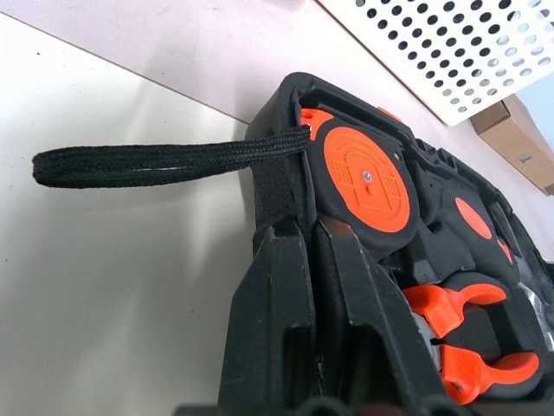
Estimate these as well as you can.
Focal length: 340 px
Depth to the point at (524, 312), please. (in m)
Approximately 0.151 m.
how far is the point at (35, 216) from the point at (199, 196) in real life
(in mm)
Around 47 mm, point to point.
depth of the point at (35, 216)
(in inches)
The depth is 3.5 in.
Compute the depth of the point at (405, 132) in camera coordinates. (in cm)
The point at (405, 132) sits about 16.8 cm away.
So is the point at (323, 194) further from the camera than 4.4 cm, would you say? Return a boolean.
true
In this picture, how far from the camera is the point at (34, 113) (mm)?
Roughly 98 mm.
